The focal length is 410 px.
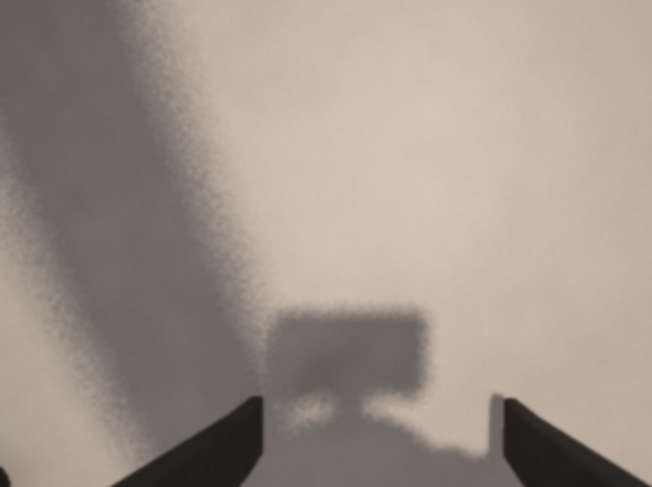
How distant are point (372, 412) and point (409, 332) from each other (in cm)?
3.9

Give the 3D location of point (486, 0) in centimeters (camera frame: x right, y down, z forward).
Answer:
(5.9, -8.7, 15.1)

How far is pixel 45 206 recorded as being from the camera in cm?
17.9

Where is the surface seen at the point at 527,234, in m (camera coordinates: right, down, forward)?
(0.080, -0.004, 0.154)

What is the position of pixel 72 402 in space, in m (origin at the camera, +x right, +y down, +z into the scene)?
(-0.109, 0.070, 0.186)

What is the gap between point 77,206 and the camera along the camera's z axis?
0.583 ft

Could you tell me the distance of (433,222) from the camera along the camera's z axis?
159 millimetres

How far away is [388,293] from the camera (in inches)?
6.43

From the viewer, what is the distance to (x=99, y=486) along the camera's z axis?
0.616 ft

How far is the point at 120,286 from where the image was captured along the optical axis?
178 millimetres

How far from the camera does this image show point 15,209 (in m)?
0.181

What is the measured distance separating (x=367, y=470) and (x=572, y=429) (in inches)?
3.56

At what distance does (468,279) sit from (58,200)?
0.548 ft

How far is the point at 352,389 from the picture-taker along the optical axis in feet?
0.553

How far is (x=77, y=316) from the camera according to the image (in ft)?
0.596
